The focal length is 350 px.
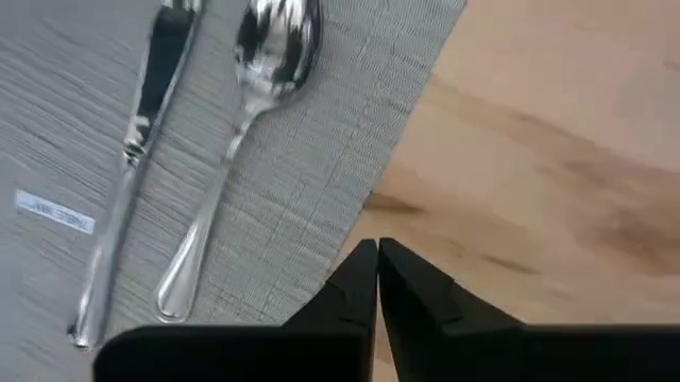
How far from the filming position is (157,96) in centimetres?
16.5

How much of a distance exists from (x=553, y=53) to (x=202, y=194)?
0.171 metres

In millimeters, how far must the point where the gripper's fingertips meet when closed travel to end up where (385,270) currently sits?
21

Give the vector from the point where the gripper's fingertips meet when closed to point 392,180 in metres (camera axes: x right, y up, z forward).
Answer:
(0.012, 0.024, 0.047)

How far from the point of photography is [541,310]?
0.151m

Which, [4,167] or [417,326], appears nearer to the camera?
[417,326]

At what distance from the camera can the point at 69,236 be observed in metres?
0.180

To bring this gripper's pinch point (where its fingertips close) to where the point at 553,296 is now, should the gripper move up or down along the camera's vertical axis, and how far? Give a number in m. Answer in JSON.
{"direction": "down", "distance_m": 0.027}

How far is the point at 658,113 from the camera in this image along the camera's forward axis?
143 millimetres

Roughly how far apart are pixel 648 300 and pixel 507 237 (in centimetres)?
6.7

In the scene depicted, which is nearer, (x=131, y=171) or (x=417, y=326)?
(x=417, y=326)

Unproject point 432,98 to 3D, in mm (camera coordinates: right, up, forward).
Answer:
(40, 43, 153)

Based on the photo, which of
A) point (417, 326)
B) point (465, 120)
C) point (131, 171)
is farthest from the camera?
point (131, 171)

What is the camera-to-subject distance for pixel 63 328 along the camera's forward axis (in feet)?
0.609

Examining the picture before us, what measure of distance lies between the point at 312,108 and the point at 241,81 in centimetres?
3.6

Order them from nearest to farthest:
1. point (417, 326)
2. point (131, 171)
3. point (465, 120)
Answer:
point (417, 326)
point (465, 120)
point (131, 171)

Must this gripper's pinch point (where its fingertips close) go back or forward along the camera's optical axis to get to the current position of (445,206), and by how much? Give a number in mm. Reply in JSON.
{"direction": "forward", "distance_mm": 46}

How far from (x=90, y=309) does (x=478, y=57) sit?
0.754ft

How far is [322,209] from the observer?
0.162 m

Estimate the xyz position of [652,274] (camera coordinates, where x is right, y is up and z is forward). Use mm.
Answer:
(135, -35, 148)

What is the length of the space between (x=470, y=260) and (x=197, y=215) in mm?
132

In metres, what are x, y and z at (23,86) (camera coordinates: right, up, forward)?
(-0.164, 0.056, 0.176)

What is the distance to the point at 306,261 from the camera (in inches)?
6.52

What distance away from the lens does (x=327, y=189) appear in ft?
0.529

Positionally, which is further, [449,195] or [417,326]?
[449,195]

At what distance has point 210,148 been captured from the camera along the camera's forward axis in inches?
6.54
